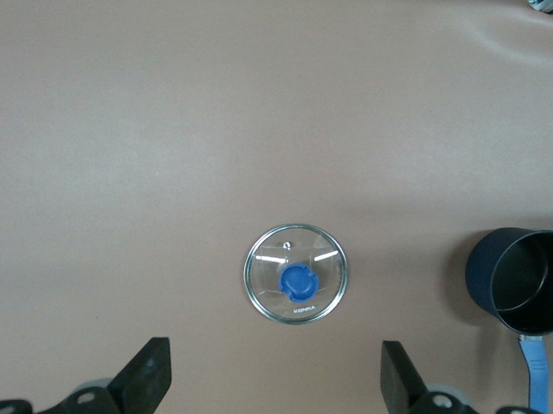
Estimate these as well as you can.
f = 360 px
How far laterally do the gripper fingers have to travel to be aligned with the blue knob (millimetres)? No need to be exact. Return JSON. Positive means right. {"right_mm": 10}
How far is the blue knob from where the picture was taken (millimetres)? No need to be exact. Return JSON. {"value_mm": 552}
